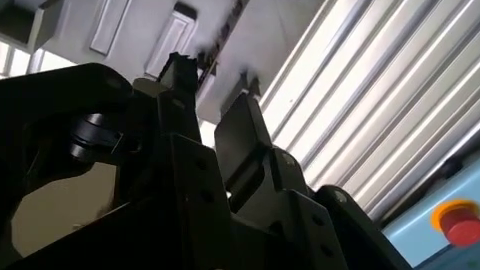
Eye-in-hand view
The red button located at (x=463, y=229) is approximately 3 centimeters in width.
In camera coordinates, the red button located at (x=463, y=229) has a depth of 30 centimeters.
